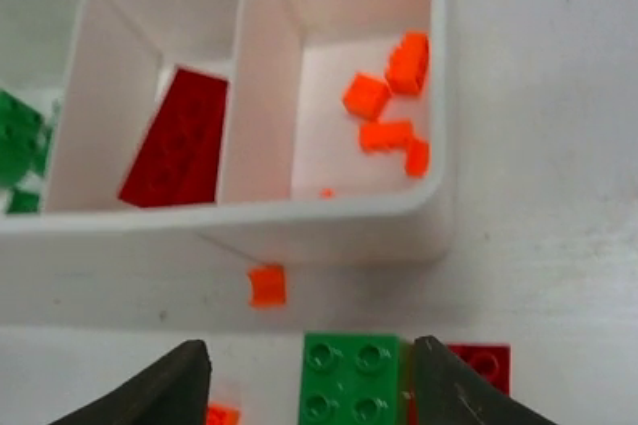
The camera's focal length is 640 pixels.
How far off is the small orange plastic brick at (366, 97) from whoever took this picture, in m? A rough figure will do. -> That's 0.29 meters.
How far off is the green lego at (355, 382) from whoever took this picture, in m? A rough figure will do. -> That's 0.20 meters.
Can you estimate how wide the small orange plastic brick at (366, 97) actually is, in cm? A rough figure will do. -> Around 2 centimeters, I'd say.
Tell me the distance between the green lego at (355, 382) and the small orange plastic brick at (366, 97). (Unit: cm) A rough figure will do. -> roughly 14 centimeters
